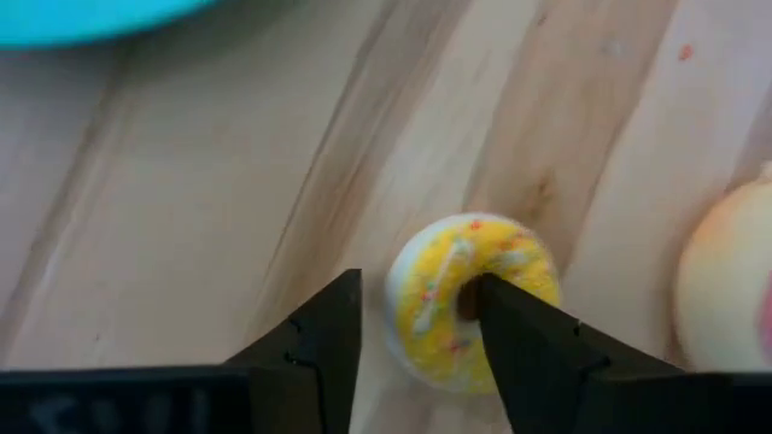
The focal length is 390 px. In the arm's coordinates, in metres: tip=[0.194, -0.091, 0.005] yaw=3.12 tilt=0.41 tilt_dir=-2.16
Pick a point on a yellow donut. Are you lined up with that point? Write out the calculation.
Yellow donut: at (474, 300)
Spot straight below the gripper: (425, 290)
Offset right in the image: about 0.012 m
Offset up in the image: about -0.002 m
Image right, in the arm's axes = (cos(yaw), sin(yaw)) = (cos(3.12), sin(3.12)) = (-1.000, 0.022)
Image up, in the arm's axes = (-sin(yaw), cos(yaw)) = (-0.022, -1.000)
Move = offset right * image right + offset up * image up = 0.012 * (-1.000, 0.022) + (-0.002) * (-0.022, -1.000) = (-0.012, 0.002) m
Goal = tip + move = (0.194, -0.091) + (-0.012, 0.002) = (0.182, -0.089) m
Length of the move = sqrt((-0.012)^2 + 0.002^2) = 0.012 m
Lined up (within 0.02 m)? 0.012 < 0.02, so yes
